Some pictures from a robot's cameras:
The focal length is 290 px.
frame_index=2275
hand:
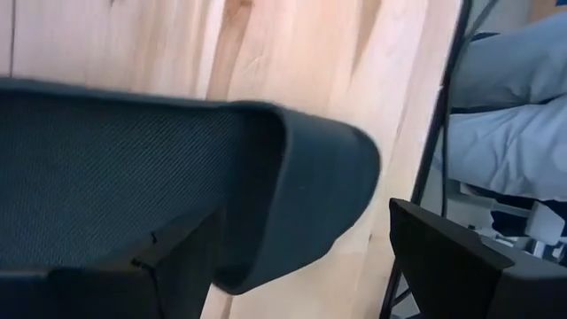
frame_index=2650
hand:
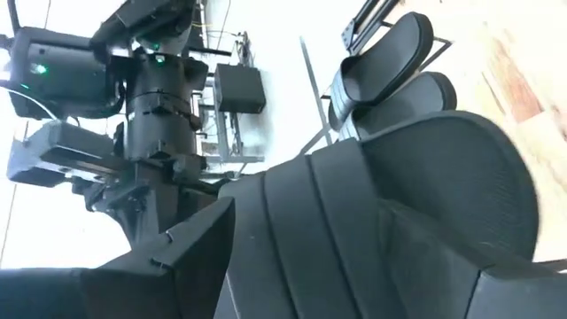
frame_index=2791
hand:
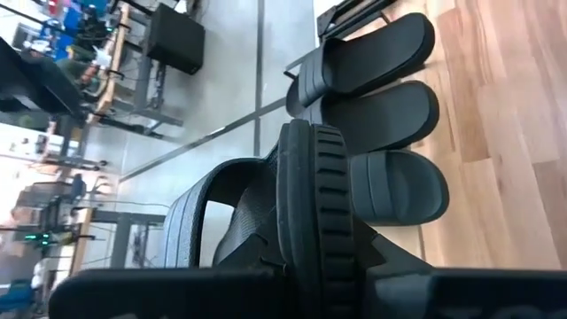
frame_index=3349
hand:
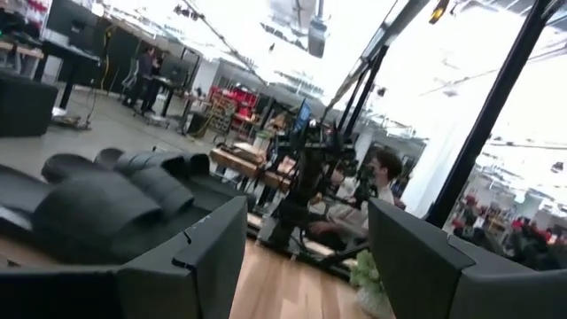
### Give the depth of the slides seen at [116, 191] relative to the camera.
roughly 0.278 meters

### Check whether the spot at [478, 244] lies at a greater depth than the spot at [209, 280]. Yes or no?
yes

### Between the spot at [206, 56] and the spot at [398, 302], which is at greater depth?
the spot at [206, 56]

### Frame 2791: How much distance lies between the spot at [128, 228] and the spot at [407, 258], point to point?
roughly 3.049 meters

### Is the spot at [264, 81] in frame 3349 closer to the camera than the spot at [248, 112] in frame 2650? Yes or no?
no

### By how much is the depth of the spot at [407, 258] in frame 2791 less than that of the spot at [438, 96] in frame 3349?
4.615 meters

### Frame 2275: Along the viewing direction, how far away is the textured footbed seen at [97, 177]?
roughly 0.124 meters

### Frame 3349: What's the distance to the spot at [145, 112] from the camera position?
roughly 5.528 meters

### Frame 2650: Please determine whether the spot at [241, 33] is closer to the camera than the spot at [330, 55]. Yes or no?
no

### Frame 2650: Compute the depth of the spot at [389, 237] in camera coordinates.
roughly 0.094 meters

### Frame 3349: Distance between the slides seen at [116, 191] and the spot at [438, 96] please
roughly 5.265 meters

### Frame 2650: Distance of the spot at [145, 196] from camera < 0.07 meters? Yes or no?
no

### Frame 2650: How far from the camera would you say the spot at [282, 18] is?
roughly 3.330 meters

